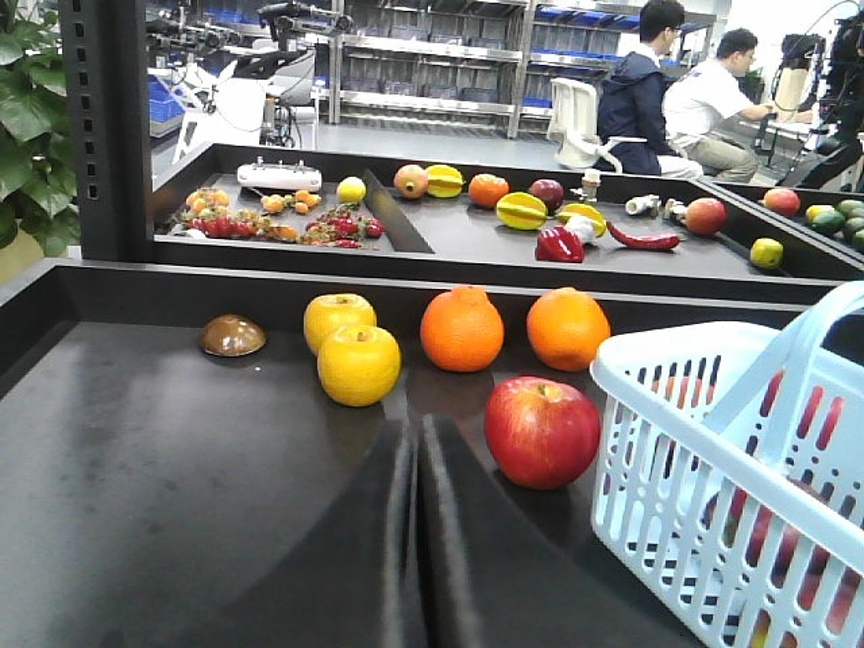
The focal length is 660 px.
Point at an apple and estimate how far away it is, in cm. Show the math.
Pixel: (542, 428)
Opposite edges: (542, 378), (542, 489)
Size in pixels = 489 - 378 = 111 px
Actual size: about 9.3 cm
Depth = focal length * actual size / size in pixels = 660 * 9.3 / 111 = 55.3 cm
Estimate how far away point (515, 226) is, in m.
1.366
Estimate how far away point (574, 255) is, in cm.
109.9
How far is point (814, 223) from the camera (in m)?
1.537
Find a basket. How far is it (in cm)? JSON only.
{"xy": [726, 411], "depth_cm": 38.7}
